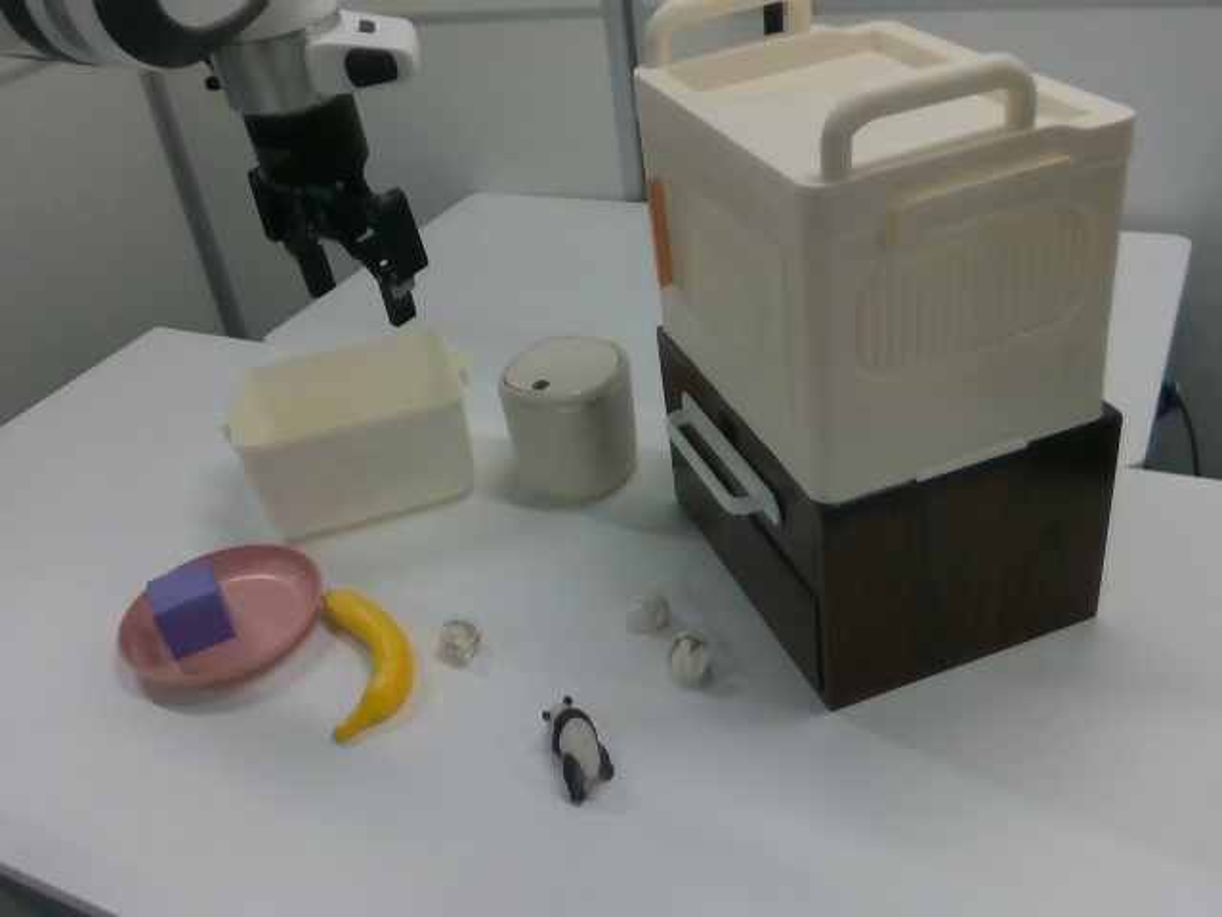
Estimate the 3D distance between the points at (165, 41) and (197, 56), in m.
0.028
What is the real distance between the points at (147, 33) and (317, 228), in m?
0.220
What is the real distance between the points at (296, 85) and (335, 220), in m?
0.103
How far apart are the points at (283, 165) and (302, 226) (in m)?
0.072
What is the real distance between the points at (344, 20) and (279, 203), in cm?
16.3
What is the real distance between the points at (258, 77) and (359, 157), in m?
0.088
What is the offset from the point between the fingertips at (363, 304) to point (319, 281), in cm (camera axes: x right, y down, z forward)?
-3.7, -2.0, 1.6
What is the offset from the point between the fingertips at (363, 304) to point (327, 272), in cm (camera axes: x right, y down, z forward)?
-3.2, -2.8, 1.9
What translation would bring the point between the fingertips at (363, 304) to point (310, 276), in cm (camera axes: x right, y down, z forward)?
-4.2, -2.3, 0.7
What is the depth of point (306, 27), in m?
0.720
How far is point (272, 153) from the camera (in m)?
0.771
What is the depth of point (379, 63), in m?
0.742
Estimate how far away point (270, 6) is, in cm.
70.3
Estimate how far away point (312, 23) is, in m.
0.723
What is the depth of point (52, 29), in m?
0.648
